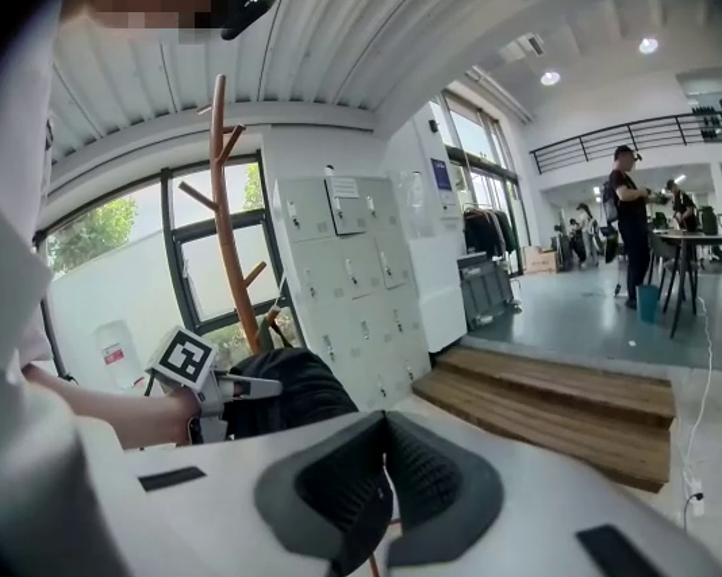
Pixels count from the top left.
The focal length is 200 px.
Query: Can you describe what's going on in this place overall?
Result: This is a bright indoor space with white walls, large windows and a block of pale lockers, seen from behind a dark two-part gripper. Someone's arm wearing a device with a cube reaches in at the left, near a dark fabric item. On the raised area to the right, several people are standing around, some of them near a table.
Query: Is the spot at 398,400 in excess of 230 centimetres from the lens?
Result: No
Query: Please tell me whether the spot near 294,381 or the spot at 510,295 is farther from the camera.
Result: The spot at 510,295
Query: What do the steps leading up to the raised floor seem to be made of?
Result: They appear to be made of brown wooden planks.
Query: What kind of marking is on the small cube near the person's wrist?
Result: It has a black-and-white square marker pattern, like a fiducial tag.
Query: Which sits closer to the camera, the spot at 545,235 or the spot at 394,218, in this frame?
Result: The spot at 394,218
